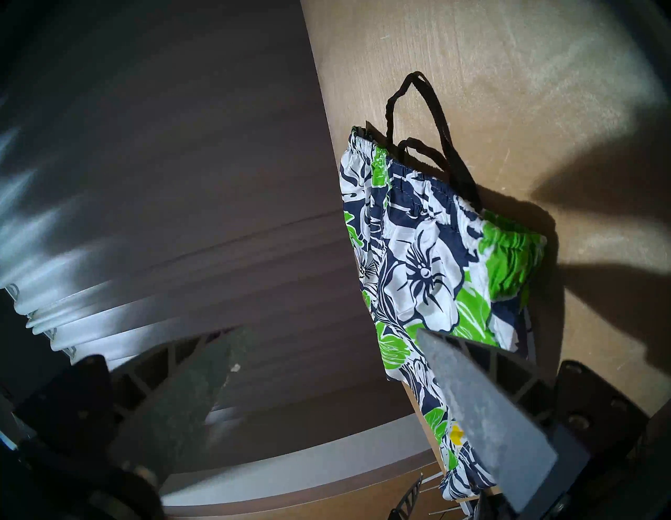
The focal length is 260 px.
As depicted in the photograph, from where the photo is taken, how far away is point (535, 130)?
98mm

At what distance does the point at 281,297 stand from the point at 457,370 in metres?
1.423

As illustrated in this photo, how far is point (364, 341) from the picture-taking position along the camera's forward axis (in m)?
1.868

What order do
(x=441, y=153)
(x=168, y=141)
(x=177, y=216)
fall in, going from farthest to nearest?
(x=177, y=216) > (x=168, y=141) > (x=441, y=153)

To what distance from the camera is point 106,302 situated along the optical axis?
123.1 cm

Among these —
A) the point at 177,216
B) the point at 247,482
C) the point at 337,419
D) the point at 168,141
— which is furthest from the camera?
the point at 337,419

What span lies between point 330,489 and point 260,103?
1.913 meters

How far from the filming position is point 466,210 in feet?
0.449

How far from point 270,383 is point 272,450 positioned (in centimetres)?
68.3

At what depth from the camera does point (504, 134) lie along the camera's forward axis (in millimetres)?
117

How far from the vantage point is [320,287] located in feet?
4.798

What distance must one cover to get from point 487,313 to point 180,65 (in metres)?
1.093

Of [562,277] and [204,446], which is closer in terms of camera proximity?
[562,277]

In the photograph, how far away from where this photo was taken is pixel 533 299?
0.436 ft

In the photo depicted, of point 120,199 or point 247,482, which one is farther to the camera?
point 247,482

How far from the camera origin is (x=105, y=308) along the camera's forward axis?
125.4 cm

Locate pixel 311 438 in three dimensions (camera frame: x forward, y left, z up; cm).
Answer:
(204.4, 17.6, -154.5)

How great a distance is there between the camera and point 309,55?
816 mm

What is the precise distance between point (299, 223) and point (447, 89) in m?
1.087

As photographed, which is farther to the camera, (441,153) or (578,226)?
(441,153)

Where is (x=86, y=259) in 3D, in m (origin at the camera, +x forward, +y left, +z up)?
(1.067, 1.209, -0.007)

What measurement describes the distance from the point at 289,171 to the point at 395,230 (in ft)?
2.935

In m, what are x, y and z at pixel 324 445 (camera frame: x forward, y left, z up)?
(1.304, 0.038, -1.029)
